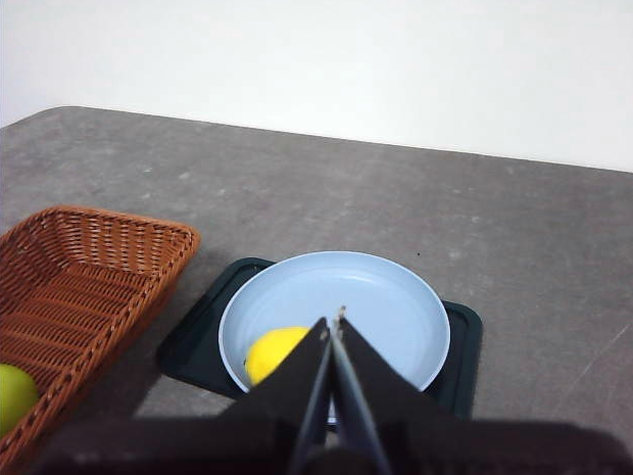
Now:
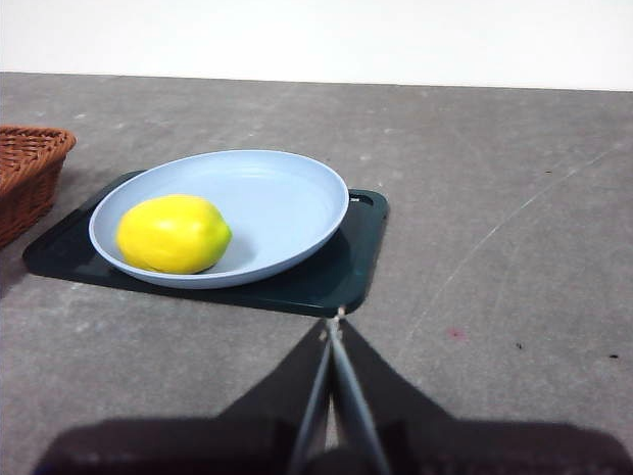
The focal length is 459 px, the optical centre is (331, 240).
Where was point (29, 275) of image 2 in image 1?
[162, 376]
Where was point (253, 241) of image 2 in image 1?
hidden
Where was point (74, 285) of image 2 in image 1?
[202, 393]
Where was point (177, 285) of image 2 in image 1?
hidden
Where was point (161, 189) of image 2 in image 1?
[272, 289]
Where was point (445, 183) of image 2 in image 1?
[536, 298]
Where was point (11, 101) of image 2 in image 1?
[119, 151]
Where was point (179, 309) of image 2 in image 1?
hidden
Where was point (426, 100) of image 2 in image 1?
[512, 180]
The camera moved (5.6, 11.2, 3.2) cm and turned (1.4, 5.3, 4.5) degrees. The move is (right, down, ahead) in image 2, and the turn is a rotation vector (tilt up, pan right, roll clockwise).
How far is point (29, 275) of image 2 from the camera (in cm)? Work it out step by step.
In image 1: (162, 376)
Lens distortion: small
Without the rotation = (162, 376) rotated by (-1.4, -5.3, -4.5) degrees = (123, 409)
Disparity in y = 409 - 275 = 134 px
Pixels from centre = 409 - 240 = 169 px
Depth = (focal length * move down - pixels from centre * move ahead) / disparity = (459 * 11.2 - 169 * 3.2) / 134 = (5140.8 - 540.8) / 134 = 4600 / 134 = 34.3 cm
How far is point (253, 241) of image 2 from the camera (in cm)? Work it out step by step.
In image 1: hidden, so can't triangulate
Depth by eye ≈ 36.2 cm
